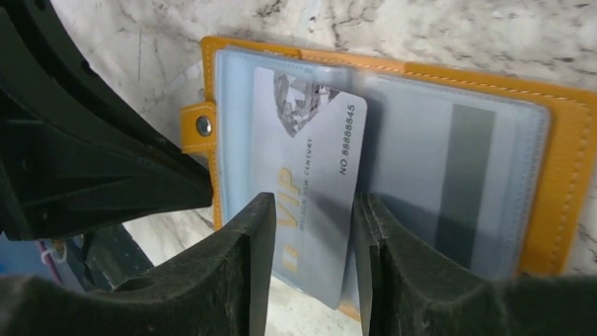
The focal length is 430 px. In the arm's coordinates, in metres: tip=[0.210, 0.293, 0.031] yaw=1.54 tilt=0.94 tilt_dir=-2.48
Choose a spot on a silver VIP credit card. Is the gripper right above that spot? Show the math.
Silver VIP credit card: pixel (314, 157)
Going straight down, the gripper lands at: (332, 194)
Offset right in the picture ≈ -0.008 m
Offset up in the picture ≈ 0.014 m
Picture right, in the arm's axes = (cos(yaw), sin(yaw)) = (cos(1.54), sin(1.54)) = (0.031, 1.000)
Picture up, in the arm's axes = (-sin(yaw), cos(yaw)) = (-1.000, 0.031)
Move = offset right · picture right + offset up · picture up = -0.008 · (0.031, 1.000) + 0.014 · (-1.000, 0.031) = (-0.014, -0.008) m
Goal = tip + move = (0.210, 0.293) + (-0.014, -0.008) = (0.196, 0.285) m
Length of the move = √((-0.014)² + (-0.008)²) = 0.016 m
Lined up (within 0.02 m)? 0.016 < 0.02, so yes
